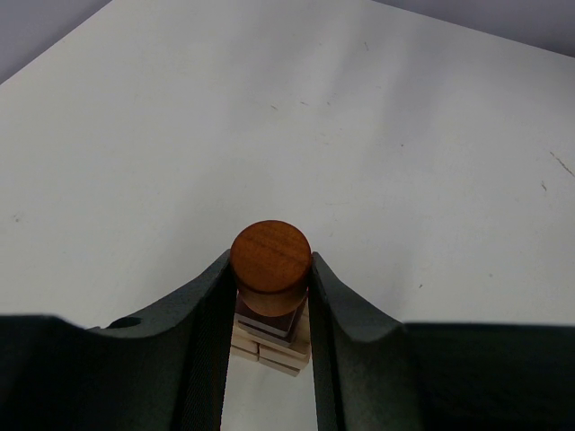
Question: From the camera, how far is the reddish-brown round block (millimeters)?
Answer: 126

